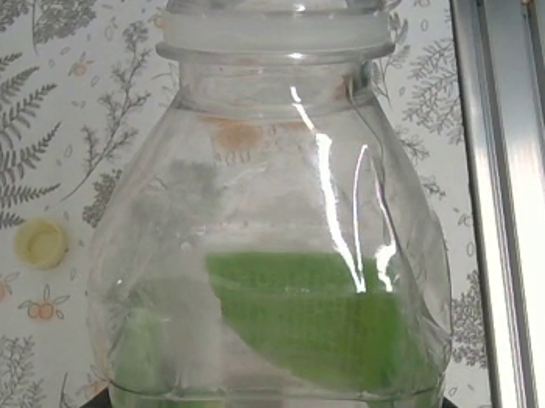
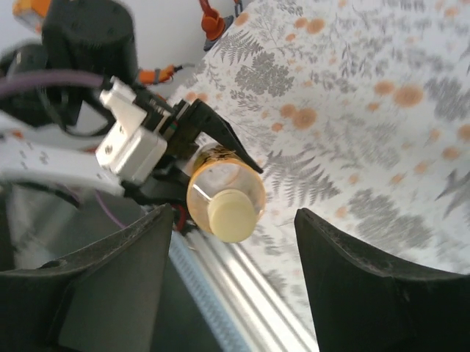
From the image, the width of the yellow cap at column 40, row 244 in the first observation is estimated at 3cm.
